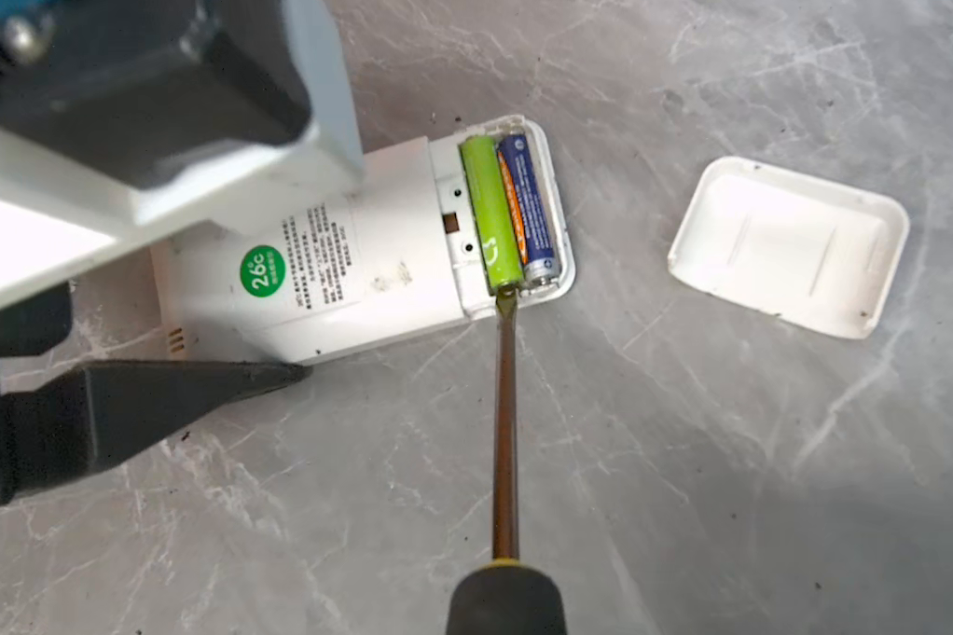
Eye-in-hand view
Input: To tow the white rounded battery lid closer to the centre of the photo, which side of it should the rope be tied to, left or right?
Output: left
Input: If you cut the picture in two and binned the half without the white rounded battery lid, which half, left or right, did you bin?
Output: left
